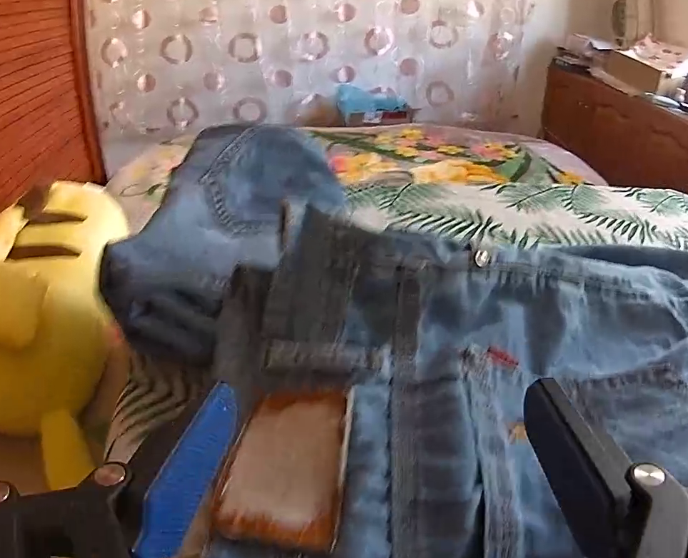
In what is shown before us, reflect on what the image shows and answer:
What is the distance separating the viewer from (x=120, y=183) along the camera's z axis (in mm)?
968

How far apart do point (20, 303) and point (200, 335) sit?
0.293 metres

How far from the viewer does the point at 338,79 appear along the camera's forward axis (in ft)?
6.360

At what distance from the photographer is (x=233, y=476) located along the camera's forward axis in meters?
0.165

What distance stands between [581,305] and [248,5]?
1.960m

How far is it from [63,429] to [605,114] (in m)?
2.134

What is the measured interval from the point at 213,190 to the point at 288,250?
0.537 feet

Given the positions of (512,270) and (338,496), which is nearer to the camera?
(338,496)

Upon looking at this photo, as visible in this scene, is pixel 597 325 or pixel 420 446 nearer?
pixel 420 446

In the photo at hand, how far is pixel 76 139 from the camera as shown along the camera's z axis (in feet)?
3.113

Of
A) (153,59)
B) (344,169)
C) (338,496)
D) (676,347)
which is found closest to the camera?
(338,496)

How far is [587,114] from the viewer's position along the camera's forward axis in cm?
175.9

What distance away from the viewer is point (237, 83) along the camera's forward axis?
6.119 ft

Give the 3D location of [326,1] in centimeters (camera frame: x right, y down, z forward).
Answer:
(-10.2, -123.7, 170.4)

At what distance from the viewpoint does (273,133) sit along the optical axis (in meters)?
0.393

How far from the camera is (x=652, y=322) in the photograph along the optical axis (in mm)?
243

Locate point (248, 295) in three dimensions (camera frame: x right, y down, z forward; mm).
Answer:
(-48, 8, 217)

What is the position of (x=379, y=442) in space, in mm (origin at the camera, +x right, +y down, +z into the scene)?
(14, 67, 172)

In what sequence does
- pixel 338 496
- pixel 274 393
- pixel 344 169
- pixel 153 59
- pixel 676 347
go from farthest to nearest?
pixel 153 59, pixel 344 169, pixel 676 347, pixel 274 393, pixel 338 496

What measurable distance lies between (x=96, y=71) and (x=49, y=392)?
1.931 meters

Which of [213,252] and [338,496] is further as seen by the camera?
[213,252]

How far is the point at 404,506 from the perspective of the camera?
0.152 m

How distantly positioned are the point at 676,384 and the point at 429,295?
16.3 centimetres
